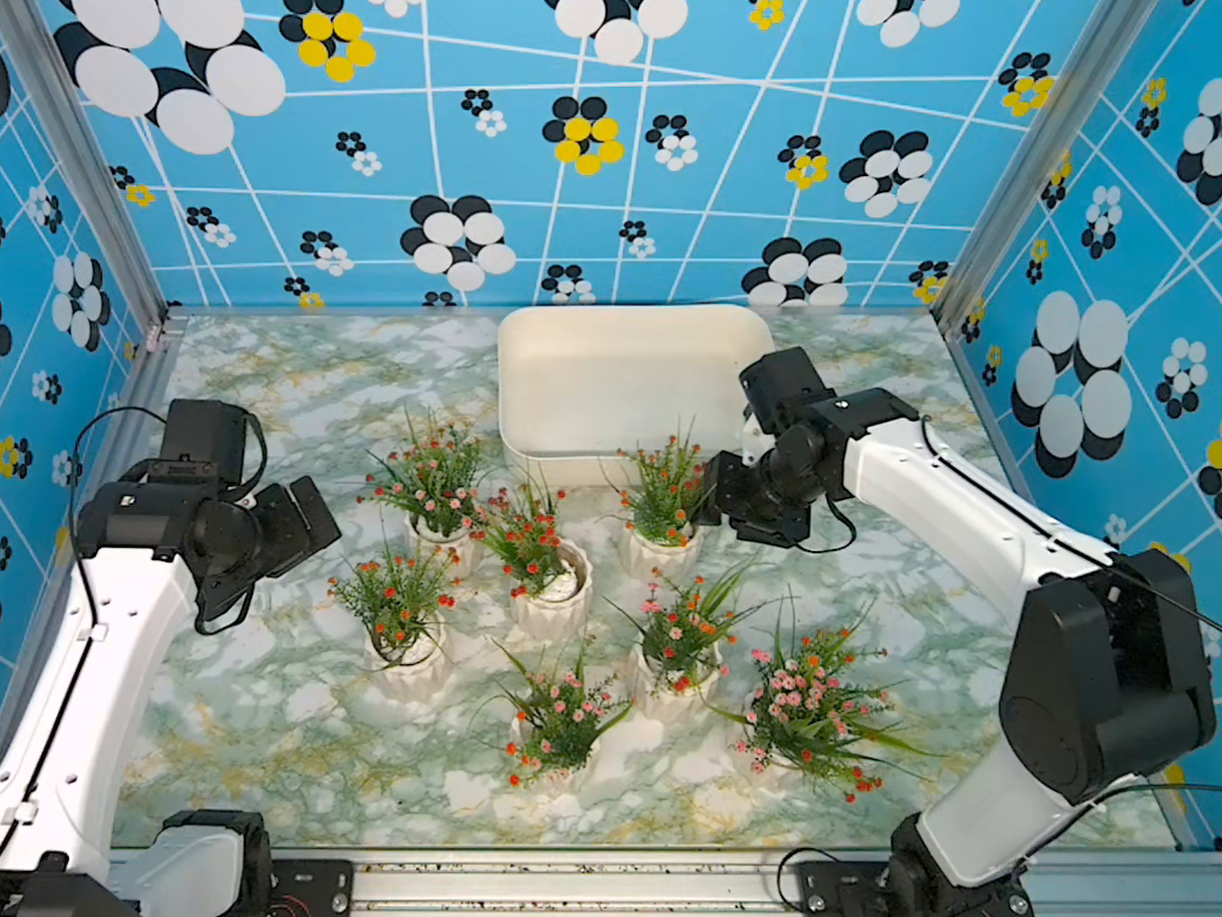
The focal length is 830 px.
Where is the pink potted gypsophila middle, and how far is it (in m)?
(678, 662), 0.788 m
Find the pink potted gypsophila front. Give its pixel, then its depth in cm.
(560, 714), 73.7 cm
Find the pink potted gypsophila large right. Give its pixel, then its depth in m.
(812, 709), 0.717 m
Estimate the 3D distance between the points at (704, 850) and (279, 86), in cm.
95.1
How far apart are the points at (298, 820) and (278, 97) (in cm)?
79.9
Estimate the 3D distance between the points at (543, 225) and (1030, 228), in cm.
63.3
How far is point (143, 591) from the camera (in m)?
0.494
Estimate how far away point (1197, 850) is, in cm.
81.4
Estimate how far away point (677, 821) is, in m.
0.801
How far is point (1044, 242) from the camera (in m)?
1.064
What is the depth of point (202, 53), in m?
0.962
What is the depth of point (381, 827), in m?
0.801
